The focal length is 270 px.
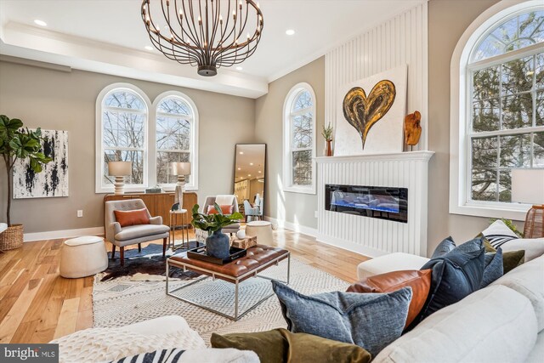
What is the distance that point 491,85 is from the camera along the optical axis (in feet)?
9.95

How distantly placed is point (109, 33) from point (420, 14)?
4.51 meters

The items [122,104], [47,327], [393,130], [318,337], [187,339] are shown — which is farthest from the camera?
[122,104]

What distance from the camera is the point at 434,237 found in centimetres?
337

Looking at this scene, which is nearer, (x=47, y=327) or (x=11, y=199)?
(x=47, y=327)

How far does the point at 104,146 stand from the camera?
5234mm

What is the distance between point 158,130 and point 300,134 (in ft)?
9.77

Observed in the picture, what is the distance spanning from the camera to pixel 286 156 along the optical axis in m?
5.87

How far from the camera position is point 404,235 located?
138 inches

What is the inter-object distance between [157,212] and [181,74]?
272cm

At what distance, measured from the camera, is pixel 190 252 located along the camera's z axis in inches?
100.0

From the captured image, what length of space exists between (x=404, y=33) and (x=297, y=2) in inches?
57.7

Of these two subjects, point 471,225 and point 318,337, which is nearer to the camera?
point 318,337

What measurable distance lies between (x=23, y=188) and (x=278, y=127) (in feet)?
15.5

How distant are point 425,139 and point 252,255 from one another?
2580 mm

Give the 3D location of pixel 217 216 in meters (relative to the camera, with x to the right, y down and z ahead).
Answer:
(-0.48, 0.31, 2.40)

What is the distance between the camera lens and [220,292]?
2750mm

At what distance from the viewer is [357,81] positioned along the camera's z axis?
4.22 m

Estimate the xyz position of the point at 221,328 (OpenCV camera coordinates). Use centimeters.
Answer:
(-39, 113, 211)

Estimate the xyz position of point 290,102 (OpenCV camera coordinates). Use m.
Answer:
(0.39, -1.67, 5.80)

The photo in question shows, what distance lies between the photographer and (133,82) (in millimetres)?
5410

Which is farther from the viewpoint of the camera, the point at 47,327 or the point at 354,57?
the point at 354,57

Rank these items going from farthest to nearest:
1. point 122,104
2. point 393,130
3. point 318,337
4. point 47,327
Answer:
point 122,104, point 393,130, point 47,327, point 318,337
